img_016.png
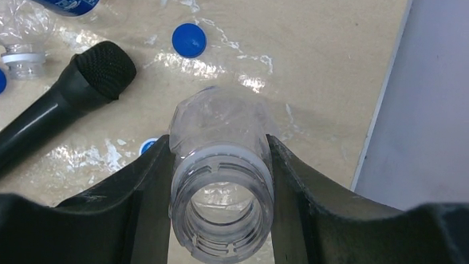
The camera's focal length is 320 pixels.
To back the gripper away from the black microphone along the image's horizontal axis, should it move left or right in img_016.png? right
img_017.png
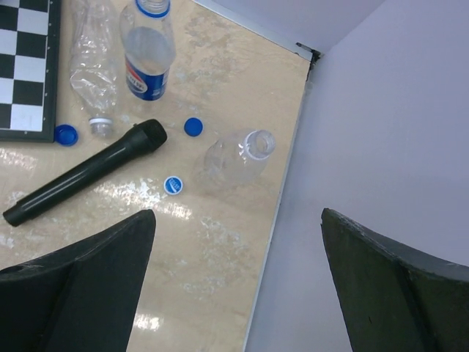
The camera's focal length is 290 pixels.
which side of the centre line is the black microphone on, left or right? left
